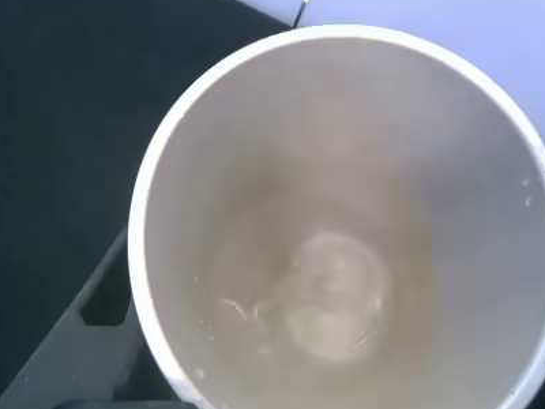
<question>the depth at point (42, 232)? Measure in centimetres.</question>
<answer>24.6 centimetres</answer>
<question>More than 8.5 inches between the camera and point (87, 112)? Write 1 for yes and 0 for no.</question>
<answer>1</answer>
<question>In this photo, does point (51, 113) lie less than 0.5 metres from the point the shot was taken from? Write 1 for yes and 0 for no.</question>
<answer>1</answer>
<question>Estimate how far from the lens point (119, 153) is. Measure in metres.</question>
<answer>0.282 metres</answer>
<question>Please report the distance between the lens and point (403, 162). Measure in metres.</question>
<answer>0.110 metres</answer>
